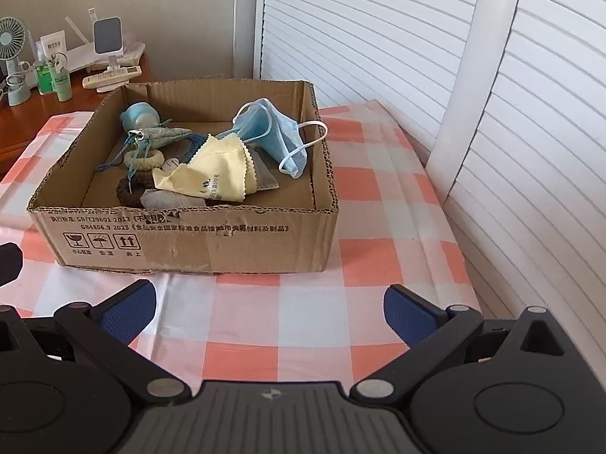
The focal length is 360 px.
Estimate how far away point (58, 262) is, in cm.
29.2
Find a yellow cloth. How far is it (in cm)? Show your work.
Location: (220, 171)
Endpoints: (153, 175), (253, 165)
Size in the image = √((253 − 153)² + (175 − 165)²) = 100 px
Actual size ≈ 10.3 cm
Distance from the camera = focal length × actual size / size in the image = 360 × 10.3 / 100 = 37.1 cm
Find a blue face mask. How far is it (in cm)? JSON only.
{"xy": [263, 124], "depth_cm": 37.9}
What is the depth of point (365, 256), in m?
0.324
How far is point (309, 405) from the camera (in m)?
0.053
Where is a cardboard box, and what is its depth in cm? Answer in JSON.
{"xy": [282, 229], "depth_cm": 26.2}
